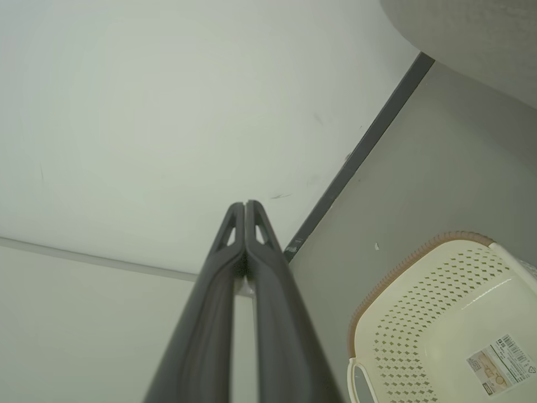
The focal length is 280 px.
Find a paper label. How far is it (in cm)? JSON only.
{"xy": [503, 367], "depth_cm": 35.5}
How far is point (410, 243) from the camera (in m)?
0.55
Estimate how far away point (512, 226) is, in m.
0.39
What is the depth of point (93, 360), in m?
0.72
